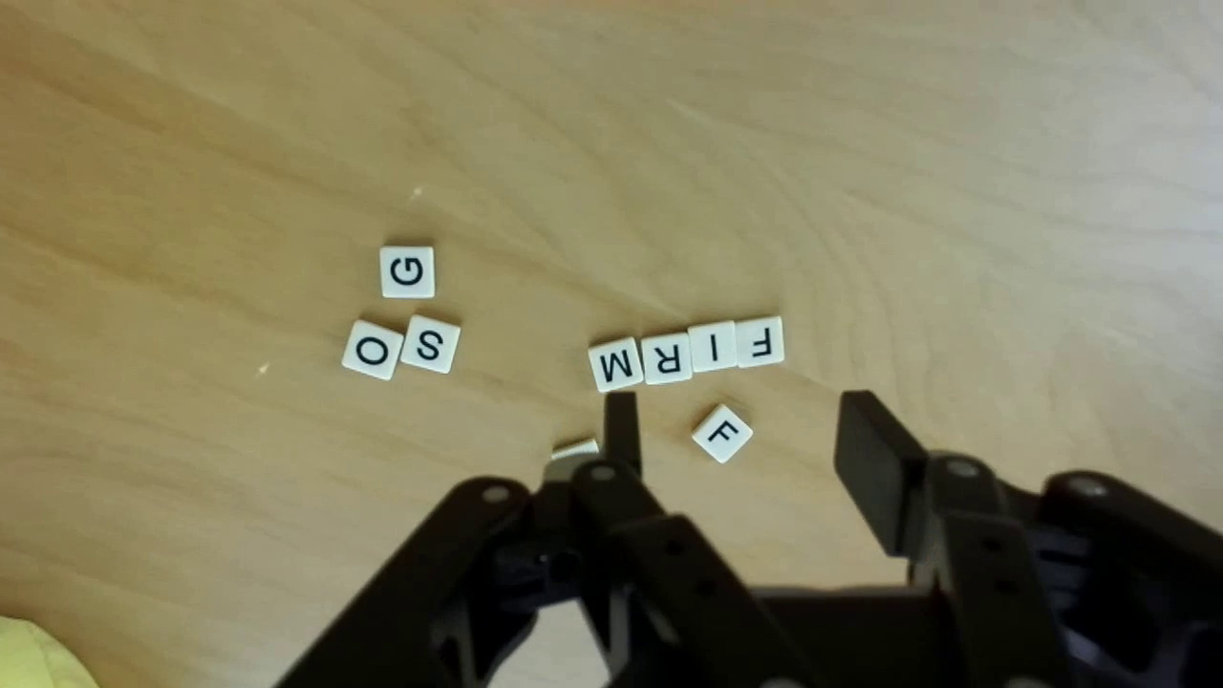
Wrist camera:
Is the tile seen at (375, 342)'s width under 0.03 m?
Yes.
